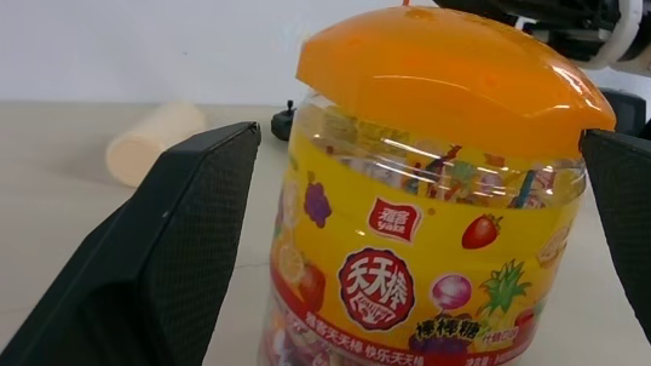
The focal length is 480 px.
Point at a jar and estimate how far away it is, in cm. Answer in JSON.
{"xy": [412, 280], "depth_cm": 15.9}
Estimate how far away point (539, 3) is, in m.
0.240
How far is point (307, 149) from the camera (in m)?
0.175
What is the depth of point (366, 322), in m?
0.166
